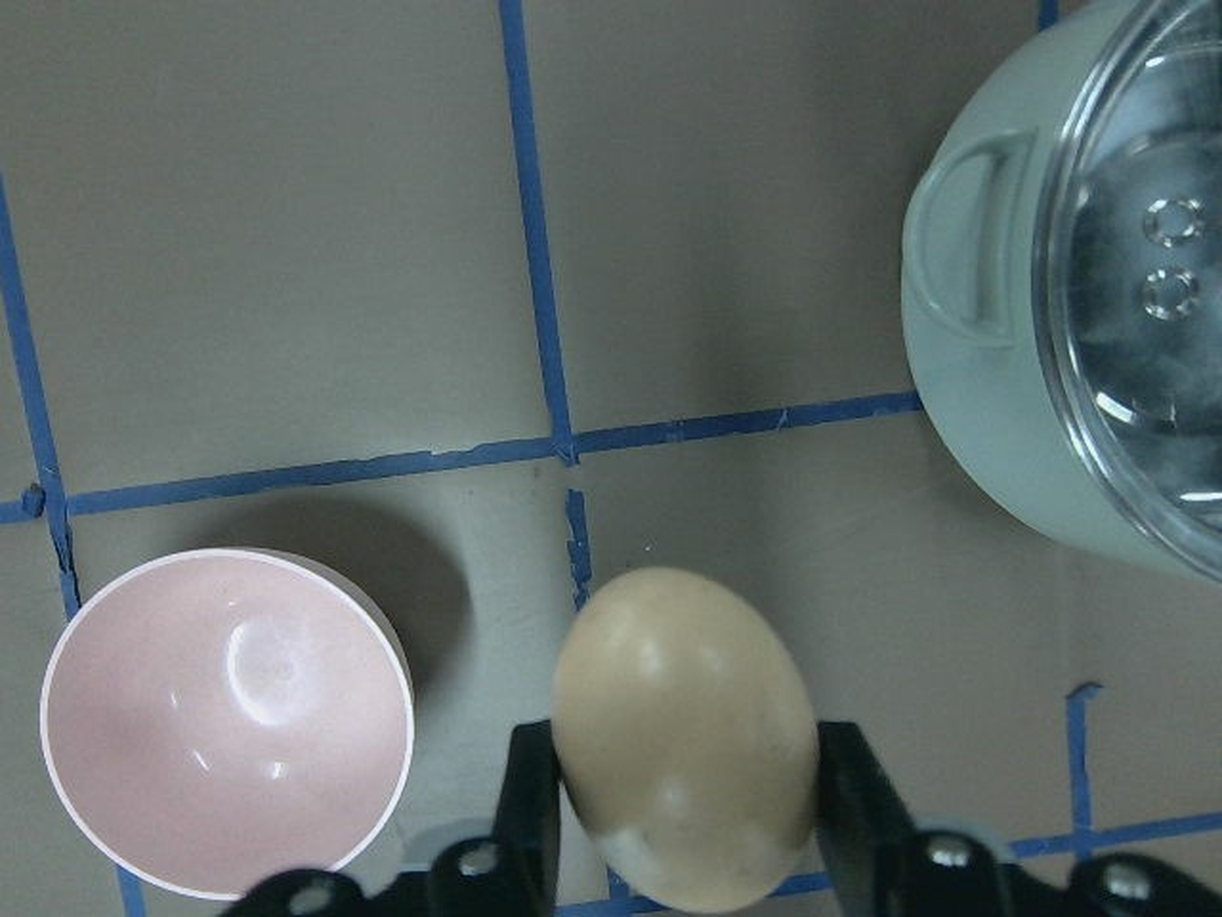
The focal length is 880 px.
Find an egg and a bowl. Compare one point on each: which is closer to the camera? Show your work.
Egg: at (680, 717), depth: about 13.7 cm
Bowl: at (226, 717), depth: about 41.7 cm
Depths: 13.7 < 41.7
Closer to the camera: egg
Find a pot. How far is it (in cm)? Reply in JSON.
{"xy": [1062, 228], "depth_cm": 28.5}
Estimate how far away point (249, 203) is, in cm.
40.0
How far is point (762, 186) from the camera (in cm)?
41.0
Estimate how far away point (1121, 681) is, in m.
0.445
